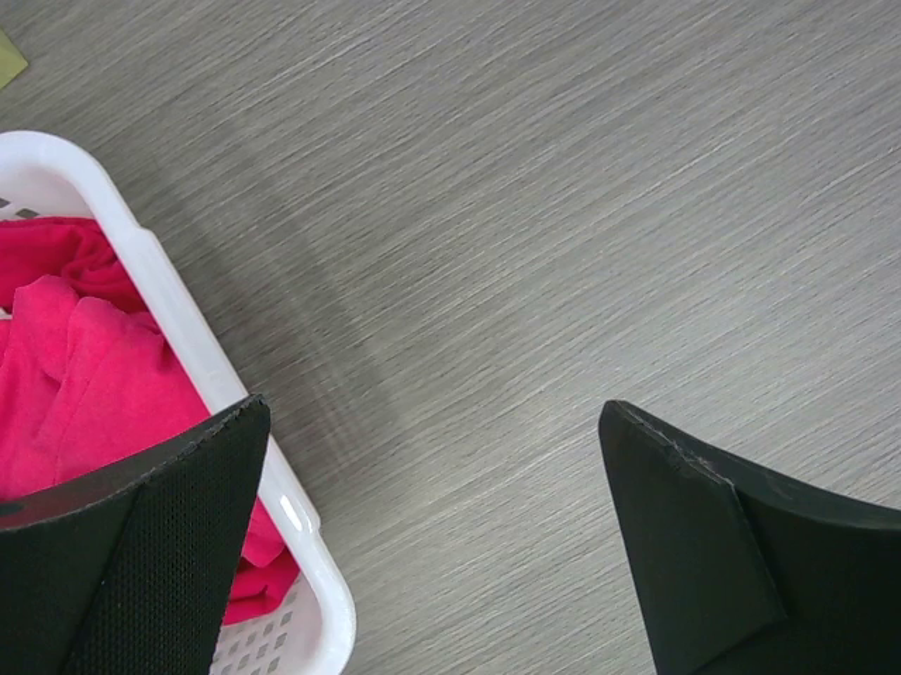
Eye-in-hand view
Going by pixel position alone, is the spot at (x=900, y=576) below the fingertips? Yes
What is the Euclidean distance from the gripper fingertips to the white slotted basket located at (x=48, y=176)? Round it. About 20 cm
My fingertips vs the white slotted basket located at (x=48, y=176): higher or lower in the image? Lower
